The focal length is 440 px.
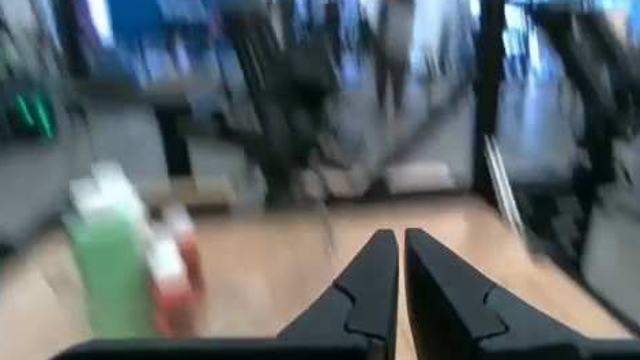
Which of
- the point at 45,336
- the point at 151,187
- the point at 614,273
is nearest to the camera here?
the point at 45,336

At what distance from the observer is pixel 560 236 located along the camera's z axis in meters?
0.816

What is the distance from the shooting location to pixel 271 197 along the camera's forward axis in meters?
0.780

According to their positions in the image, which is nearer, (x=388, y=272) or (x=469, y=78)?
(x=388, y=272)

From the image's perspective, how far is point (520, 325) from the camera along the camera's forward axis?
5.9 cm

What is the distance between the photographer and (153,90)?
3.889 feet

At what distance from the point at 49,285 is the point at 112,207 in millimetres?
232

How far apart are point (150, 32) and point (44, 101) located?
3.992 metres

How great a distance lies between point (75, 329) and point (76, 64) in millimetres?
959

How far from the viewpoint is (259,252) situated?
24.66 inches

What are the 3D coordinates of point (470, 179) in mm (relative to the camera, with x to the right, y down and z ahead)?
(278, -1, 795)

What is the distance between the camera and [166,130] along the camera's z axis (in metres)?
1.188

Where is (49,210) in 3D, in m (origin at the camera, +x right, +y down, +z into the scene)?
(-0.436, 0.049, 0.749)

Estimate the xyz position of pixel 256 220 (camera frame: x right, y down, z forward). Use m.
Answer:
(-0.100, 0.064, 0.726)

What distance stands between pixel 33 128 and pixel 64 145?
0.502m

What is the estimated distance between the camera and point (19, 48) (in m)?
4.328

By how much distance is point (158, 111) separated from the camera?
118.7 centimetres

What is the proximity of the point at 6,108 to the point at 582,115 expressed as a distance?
4.928 metres

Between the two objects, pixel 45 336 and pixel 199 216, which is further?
pixel 199 216

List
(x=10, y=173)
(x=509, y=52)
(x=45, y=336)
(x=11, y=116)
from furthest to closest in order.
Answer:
1. (x=11, y=116)
2. (x=10, y=173)
3. (x=509, y=52)
4. (x=45, y=336)

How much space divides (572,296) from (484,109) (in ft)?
1.154

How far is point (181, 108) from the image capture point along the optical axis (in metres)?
1.179

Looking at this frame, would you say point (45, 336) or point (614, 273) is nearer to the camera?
point (45, 336)
